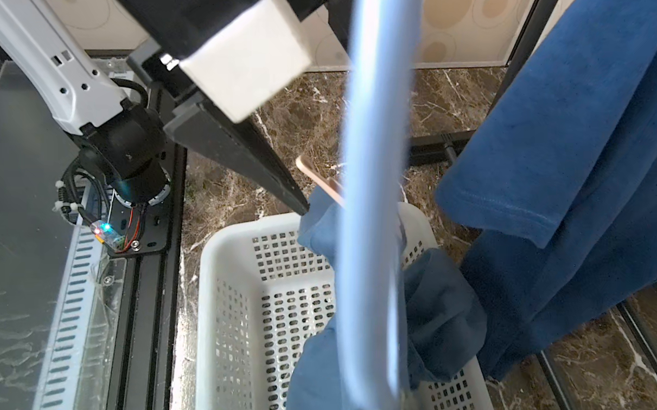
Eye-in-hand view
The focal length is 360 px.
> Give me the depth of the point at (295, 186). Give it in centimeters. Number only.
22.0
> Tell which is farther away: the point at (486, 203) or the point at (505, 117).
point at (486, 203)
> Could you check which is nearer to the camera, the point at (211, 95) or the point at (94, 307)?
point at (211, 95)
> Check whether the point at (272, 164) lies at a greater depth than the point at (242, 218).
No.
